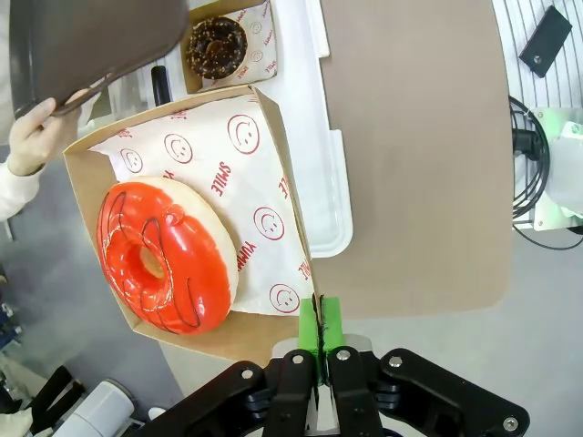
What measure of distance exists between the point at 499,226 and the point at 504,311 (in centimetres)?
97.6

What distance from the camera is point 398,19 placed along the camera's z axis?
36.8cm

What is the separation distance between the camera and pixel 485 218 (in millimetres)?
426

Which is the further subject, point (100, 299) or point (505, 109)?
point (100, 299)

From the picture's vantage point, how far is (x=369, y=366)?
0.104m

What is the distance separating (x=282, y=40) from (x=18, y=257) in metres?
3.100

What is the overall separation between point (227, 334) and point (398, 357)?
0.427 ft

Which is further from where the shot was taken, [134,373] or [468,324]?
[134,373]

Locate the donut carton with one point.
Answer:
(86,182)

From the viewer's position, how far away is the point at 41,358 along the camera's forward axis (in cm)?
276.3

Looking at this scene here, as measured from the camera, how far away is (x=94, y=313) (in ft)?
6.895

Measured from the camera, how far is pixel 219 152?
0.509 ft

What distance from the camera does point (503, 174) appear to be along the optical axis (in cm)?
39.9

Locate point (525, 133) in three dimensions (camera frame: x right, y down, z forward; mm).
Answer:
(411, -158, 462)

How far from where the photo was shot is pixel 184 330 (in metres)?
0.166

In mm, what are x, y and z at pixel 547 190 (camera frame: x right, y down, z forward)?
(477, -61, 480)

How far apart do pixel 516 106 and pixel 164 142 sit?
1.920 feet

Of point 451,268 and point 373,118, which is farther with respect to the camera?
point 451,268
